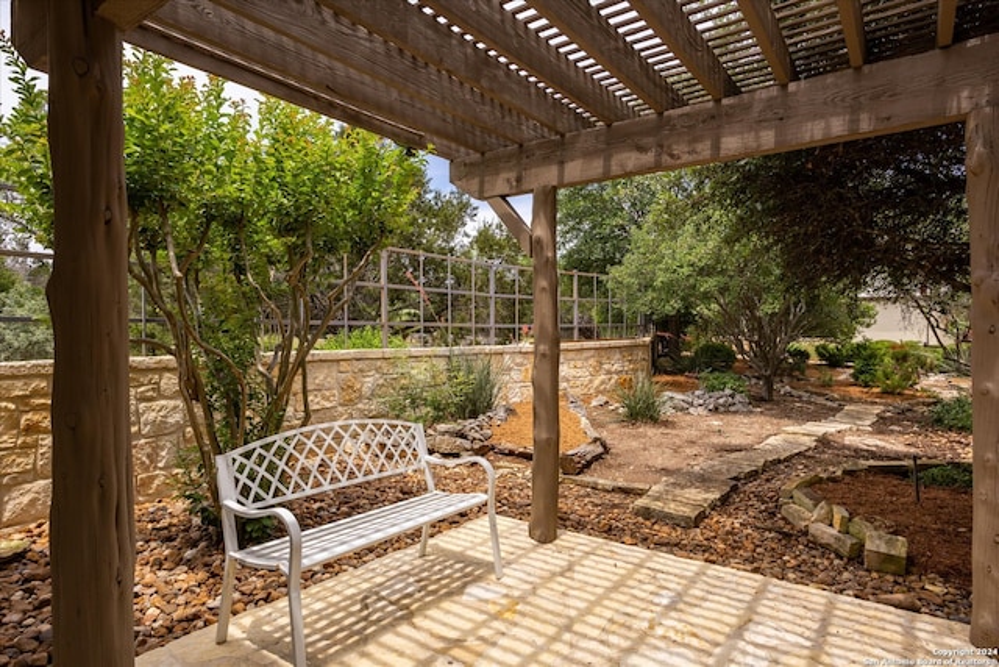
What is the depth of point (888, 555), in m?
2.896
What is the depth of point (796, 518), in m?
3.529
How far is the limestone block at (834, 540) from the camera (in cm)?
316.0
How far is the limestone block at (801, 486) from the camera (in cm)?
411.7
